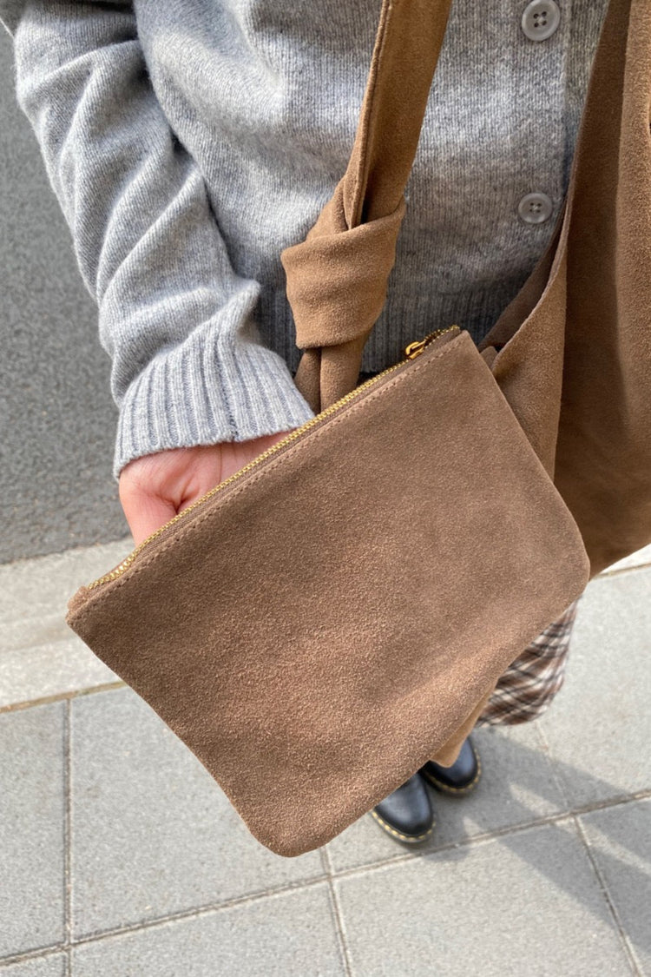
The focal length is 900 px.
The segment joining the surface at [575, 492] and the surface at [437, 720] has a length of 16.9cm.
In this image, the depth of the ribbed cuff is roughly 44.6cm.
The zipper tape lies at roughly 42.3cm from the camera.
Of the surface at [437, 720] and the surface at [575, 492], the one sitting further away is the surface at [575, 492].
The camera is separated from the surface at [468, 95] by 42.4cm.
